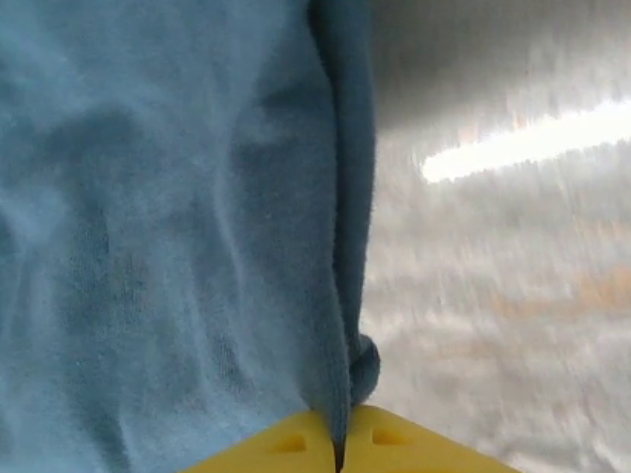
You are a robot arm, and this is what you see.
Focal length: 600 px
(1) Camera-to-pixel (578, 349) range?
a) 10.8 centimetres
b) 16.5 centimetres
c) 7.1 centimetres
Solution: b)
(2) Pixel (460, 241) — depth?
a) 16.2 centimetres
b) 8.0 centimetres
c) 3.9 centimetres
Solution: a)
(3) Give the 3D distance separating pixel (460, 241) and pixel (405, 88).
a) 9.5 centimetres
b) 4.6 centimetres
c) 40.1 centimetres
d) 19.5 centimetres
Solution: b)
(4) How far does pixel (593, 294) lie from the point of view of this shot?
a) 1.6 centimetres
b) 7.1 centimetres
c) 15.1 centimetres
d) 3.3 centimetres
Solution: c)
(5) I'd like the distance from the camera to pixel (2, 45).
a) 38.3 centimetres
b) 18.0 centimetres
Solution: b)
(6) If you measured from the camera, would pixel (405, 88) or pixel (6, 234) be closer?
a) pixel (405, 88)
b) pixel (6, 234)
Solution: a)
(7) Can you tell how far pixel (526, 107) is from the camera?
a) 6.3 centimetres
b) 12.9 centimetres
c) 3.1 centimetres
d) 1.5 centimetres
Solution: b)
